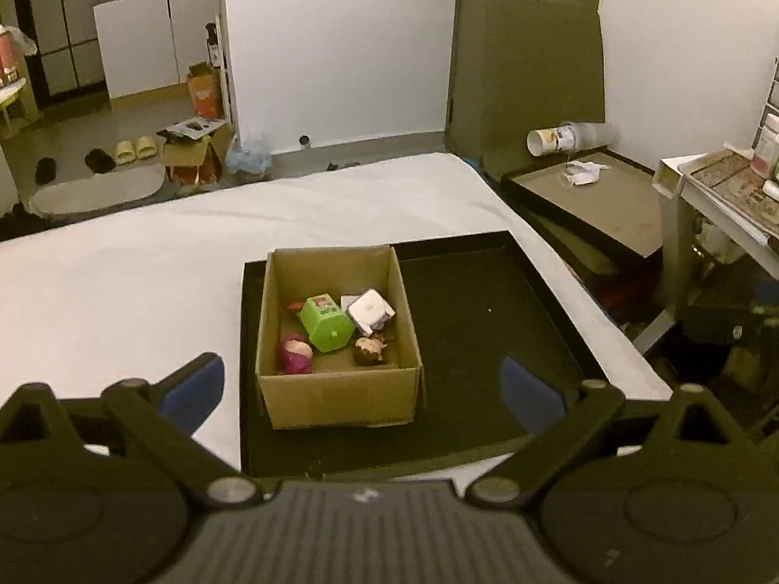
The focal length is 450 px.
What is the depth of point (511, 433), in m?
0.431
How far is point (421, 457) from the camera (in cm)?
40.9
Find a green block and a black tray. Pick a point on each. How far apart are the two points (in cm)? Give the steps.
Green block: pixel (325, 321), depth ≈ 49.1 cm
Black tray: pixel (480, 301), depth ≈ 58.0 cm
Offset in the image plane ≈ 19.4 cm
Depth offset = 58.0 − 49.1 = 8.9 cm
Straight-line distance = √(offset in the image plane² + depth offset²) = √(19.4² + 8.9²) = 21.3 cm
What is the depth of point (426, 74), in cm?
168.6
